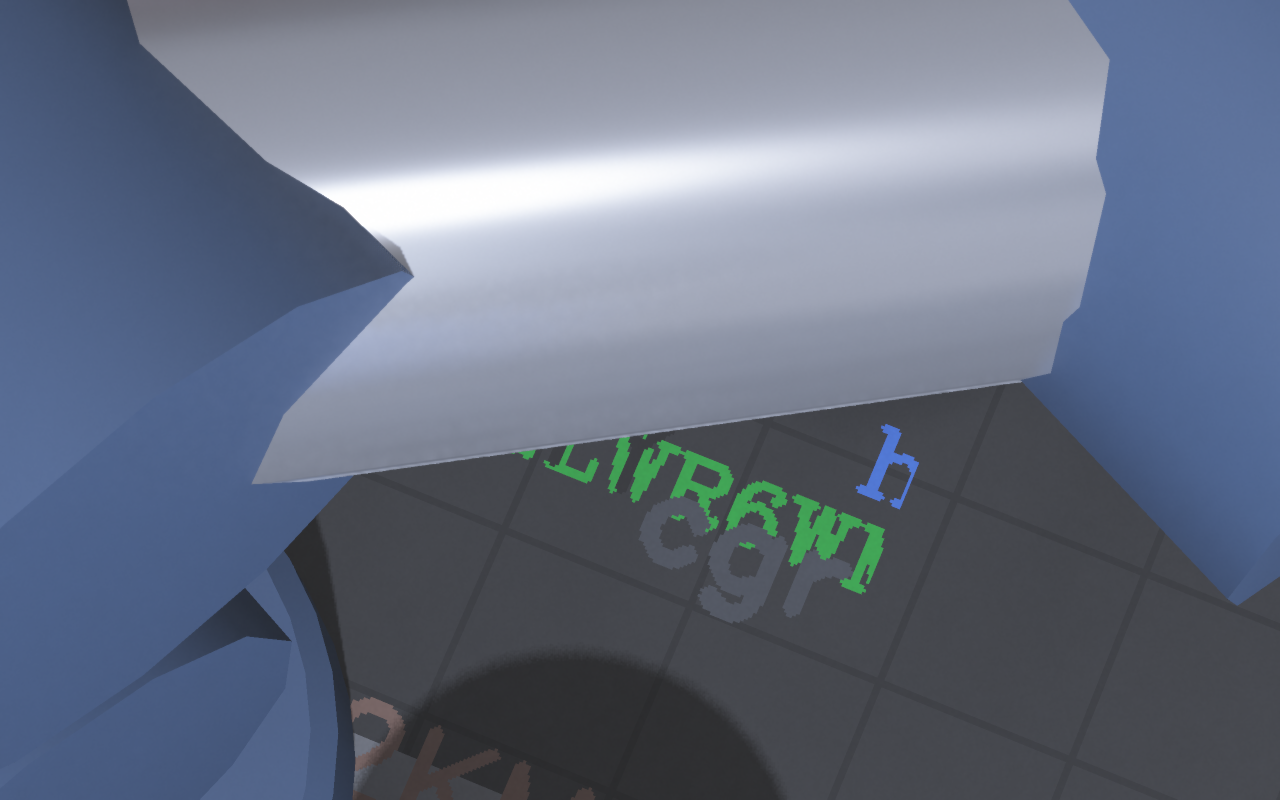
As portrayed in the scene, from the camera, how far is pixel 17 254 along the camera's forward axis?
15.94 inches

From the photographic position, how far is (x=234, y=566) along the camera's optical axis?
473 millimetres

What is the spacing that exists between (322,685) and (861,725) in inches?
3.67

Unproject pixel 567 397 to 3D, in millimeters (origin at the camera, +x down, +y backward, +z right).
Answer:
(0, -450, -8)

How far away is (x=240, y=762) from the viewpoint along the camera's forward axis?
634mm

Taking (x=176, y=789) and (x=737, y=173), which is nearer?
(x=737, y=173)

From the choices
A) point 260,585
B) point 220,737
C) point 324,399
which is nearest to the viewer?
point 324,399

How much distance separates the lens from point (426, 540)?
0.678m

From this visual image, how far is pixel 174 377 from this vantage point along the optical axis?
1.321 ft

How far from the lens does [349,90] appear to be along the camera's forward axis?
43.1 centimetres

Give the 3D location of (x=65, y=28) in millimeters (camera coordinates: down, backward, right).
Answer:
(-39, -422, -61)

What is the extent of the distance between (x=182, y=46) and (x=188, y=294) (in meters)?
0.035

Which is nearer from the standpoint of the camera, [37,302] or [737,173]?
[37,302]

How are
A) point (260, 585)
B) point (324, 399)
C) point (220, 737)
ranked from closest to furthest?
point (324, 399) → point (220, 737) → point (260, 585)

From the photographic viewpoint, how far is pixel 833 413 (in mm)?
681

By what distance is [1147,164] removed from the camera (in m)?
0.448

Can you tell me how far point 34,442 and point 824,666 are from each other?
28.8cm

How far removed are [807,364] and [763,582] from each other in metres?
0.221

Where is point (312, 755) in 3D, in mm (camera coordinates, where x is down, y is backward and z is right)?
(57, -635, -52)

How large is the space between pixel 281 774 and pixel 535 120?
0.734 ft

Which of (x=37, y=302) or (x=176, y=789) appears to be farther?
(x=176, y=789)

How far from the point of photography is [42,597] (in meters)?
0.427

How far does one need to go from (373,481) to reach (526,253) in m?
0.250
